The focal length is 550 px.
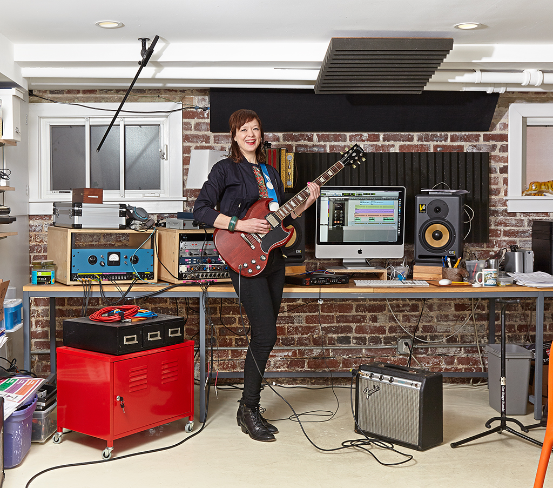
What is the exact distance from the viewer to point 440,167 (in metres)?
3.98

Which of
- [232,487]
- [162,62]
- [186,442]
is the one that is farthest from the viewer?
[162,62]

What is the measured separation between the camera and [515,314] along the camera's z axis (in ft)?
13.4

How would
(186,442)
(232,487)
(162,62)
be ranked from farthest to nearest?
(162,62) > (186,442) > (232,487)

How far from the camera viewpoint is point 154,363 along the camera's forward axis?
2889 millimetres

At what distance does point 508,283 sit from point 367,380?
3.75 feet

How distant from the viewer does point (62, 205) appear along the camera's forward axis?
3.35 meters

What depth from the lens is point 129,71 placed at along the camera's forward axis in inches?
140

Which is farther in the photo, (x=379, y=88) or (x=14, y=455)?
(x=379, y=88)

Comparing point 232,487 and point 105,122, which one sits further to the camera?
point 105,122

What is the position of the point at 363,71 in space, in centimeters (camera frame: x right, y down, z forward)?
(54, -106, 338)

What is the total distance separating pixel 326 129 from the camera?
394 centimetres

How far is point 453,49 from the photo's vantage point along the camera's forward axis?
3.50 meters

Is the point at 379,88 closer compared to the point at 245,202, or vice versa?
the point at 245,202

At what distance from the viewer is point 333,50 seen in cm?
317

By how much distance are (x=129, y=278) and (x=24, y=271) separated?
38.9 inches

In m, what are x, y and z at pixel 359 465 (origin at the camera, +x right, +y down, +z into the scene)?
(0.40, 1.06, 2.63)

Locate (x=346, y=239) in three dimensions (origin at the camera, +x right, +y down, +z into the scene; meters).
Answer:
(0.47, -0.03, 3.71)

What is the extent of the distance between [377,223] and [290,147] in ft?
2.74

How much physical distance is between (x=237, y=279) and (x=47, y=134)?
1952 mm

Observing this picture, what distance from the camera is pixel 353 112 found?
3.92m

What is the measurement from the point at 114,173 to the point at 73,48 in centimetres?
87

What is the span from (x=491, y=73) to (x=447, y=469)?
2510 millimetres
